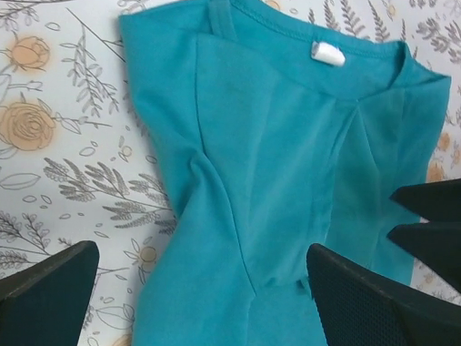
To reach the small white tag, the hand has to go right.
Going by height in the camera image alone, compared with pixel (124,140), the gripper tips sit lower.
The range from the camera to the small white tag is 26.3 centimetres.
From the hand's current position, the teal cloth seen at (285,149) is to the right.
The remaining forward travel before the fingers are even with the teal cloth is 11.2 centimetres.
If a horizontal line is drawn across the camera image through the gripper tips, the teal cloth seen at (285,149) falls above it.
